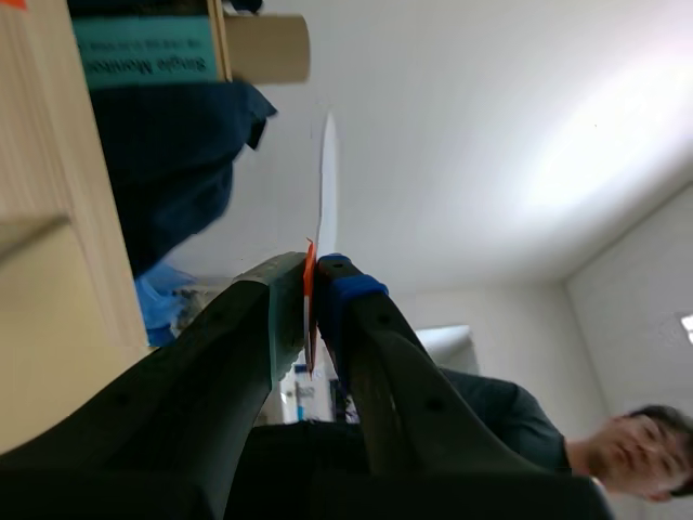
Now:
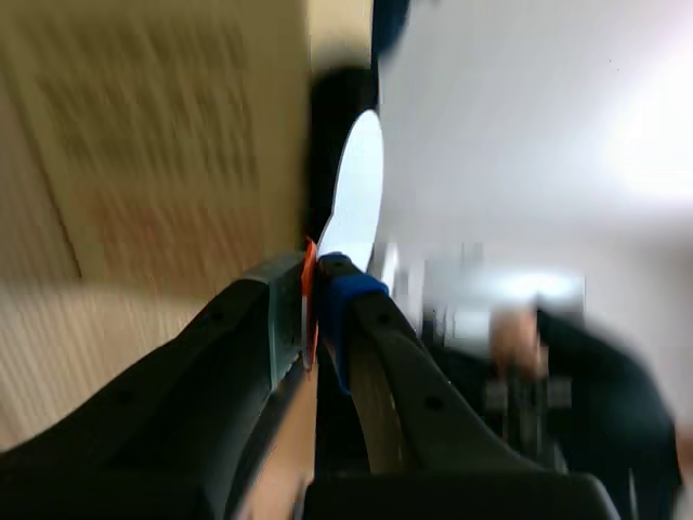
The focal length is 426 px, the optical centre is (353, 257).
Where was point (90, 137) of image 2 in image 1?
out of view
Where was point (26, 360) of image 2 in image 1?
out of view
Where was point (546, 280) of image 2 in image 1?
[436, 326]
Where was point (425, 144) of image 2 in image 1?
[292, 234]
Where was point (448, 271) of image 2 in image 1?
hidden
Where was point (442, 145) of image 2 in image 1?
[308, 232]
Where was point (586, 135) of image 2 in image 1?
[432, 202]
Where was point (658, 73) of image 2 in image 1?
[472, 147]
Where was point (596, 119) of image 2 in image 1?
[436, 188]
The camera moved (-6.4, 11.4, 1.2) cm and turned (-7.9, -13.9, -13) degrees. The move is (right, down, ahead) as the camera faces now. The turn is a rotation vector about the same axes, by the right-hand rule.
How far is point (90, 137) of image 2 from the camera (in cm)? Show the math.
Same point in image 1: out of view, so can't triangulate
Depth by eye ≈ 13.9 cm
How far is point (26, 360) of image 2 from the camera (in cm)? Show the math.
Same point in image 1: out of view, so can't triangulate
Depth by eye ≈ 15.6 cm
